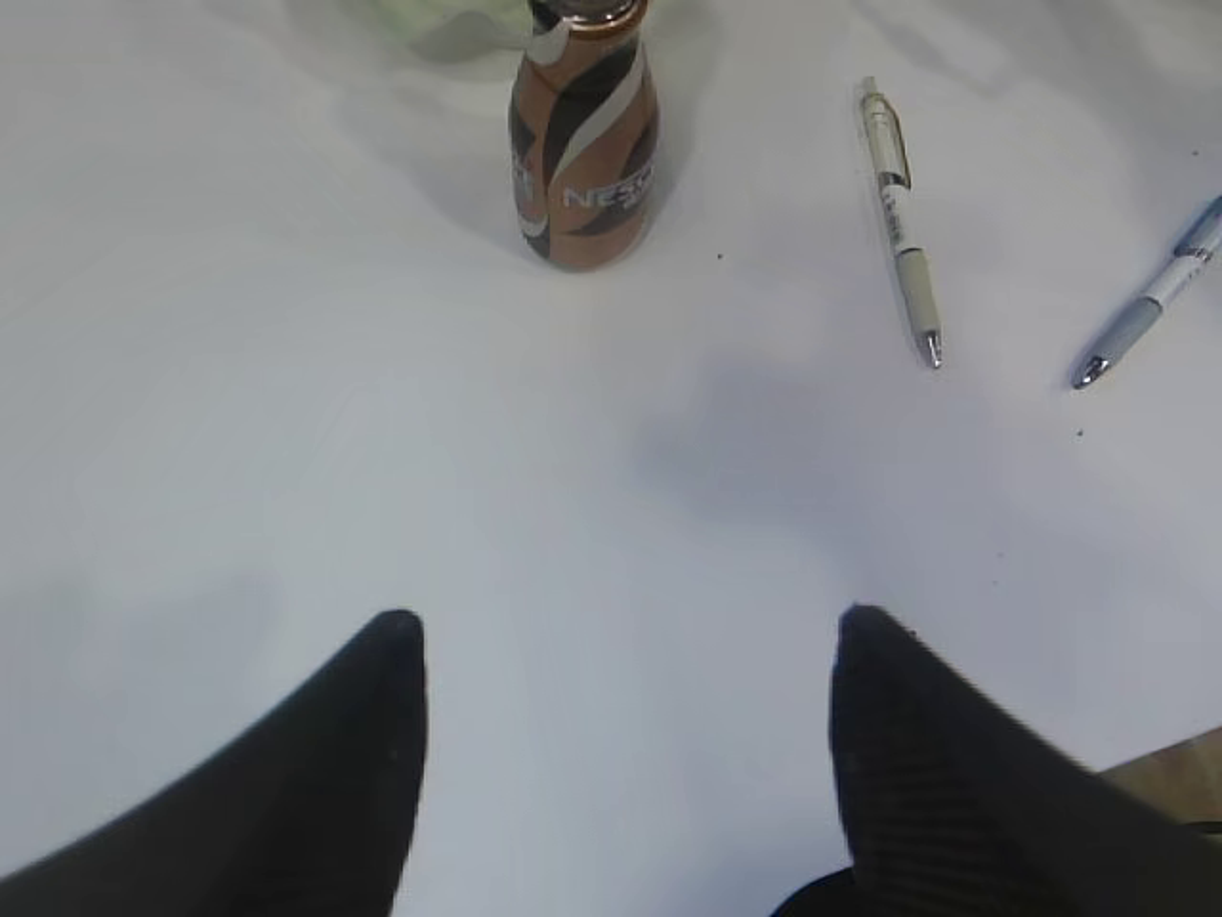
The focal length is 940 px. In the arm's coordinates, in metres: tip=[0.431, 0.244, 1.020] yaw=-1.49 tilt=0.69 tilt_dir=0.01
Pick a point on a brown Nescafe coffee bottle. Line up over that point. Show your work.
Brown Nescafe coffee bottle: at (583, 113)
Where the gripper would land: (577, 719)
Error right in the image ≈ -0.006 m
Error up in the image ≈ 0.188 m
Image right, in the arm's axes = (cos(yaw), sin(yaw)) = (cos(-1.49), sin(-1.49)) = (0.081, -0.997)
Image up, in the arm's axes = (-sin(yaw), cos(yaw)) = (0.997, 0.081)
Move = error right × image right + error up × image up = -0.006 × (0.081, -0.997) + 0.188 × (0.997, 0.081) = (0.187, 0.021) m
Goal = tip + move = (0.431, 0.244) + (0.187, 0.021) = (0.618, 0.265) m
Length of the move = √(0.187² + 0.021²) = 0.188 m
Already lined up (within 0.02 m)? 0.188 ≥ 0.02, so no
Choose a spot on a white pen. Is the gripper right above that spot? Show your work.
White pen: at (884, 132)
Where the gripper would land: (577, 719)
Error right in the image ≈ 0.136 m
Error up in the image ≈ 0.262 m
Image right, in the arm's axes = (cos(yaw), sin(yaw)) = (cos(-1.49), sin(-1.49)) = (0.081, -0.997)
Image up, in the arm's axes = (-sin(yaw), cos(yaw)) = (0.997, 0.081)
Move = error right × image right + error up × image up = 0.136 × (0.081, -0.997) + 0.262 × (0.997, 0.081) = (0.272, -0.114) m
Goal = tip + move = (0.431, 0.244) + (0.272, -0.114) = (0.703, 0.130) m
Length of the move = √(0.272² + (-0.114)²) = 0.295 m
Lined up (within 0.02 m)? 0.295 ≥ 0.02, so no
